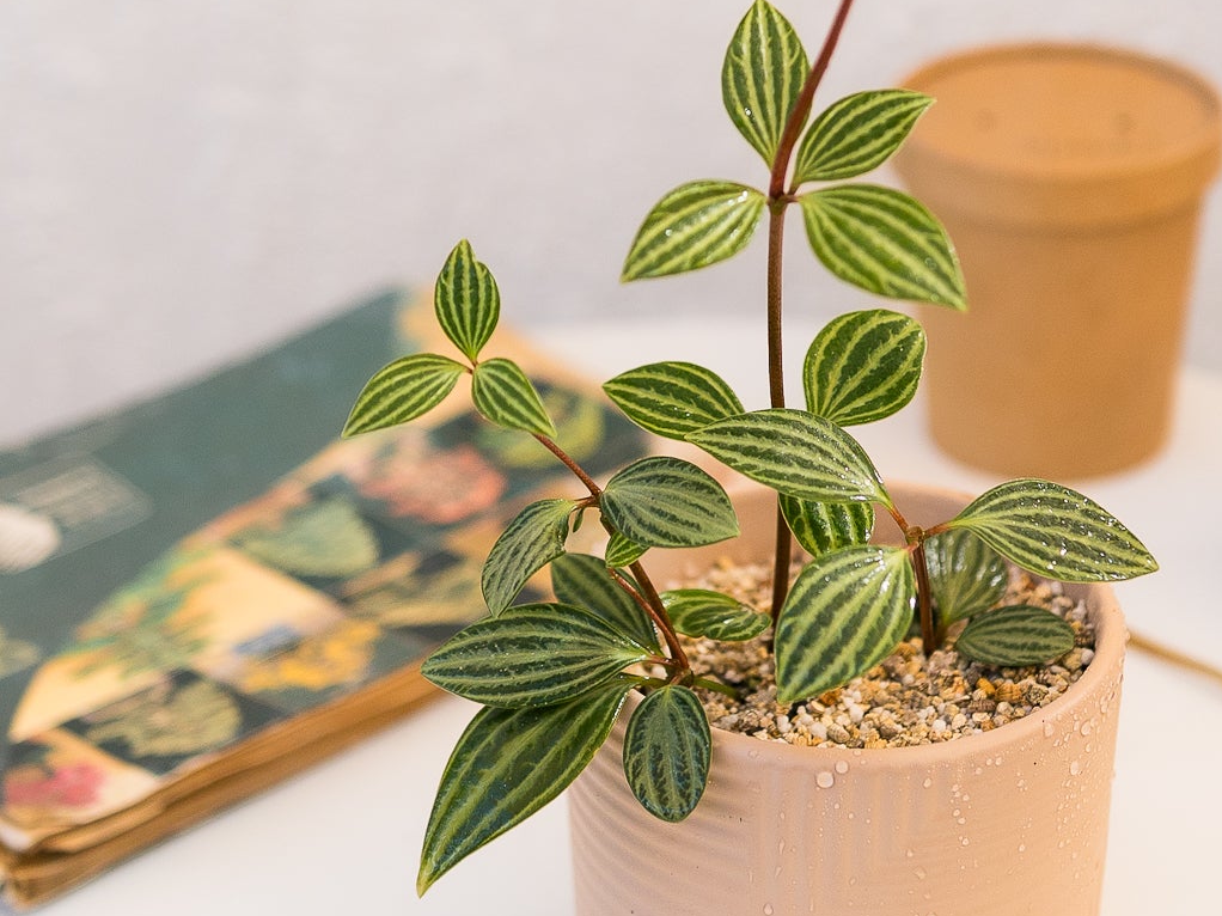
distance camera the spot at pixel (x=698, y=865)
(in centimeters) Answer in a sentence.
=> The camera is 68.7 cm from the spot at pixel (x=698, y=865).
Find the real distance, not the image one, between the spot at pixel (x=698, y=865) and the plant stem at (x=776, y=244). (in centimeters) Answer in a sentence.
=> That's roughly 12.6 cm.
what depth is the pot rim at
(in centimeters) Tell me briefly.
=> Maybe 67.6 cm.
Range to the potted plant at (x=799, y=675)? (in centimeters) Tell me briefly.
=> Approximately 63.8 cm.
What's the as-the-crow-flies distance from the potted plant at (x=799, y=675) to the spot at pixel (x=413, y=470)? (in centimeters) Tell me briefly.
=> About 37.3 cm, straight-line.
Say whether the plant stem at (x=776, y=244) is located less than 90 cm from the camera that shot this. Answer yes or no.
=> Yes
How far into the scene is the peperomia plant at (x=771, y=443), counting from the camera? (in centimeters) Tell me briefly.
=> Roughly 65.6 cm.
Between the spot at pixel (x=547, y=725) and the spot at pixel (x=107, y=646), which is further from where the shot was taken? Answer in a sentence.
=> The more distant is the spot at pixel (x=107, y=646).
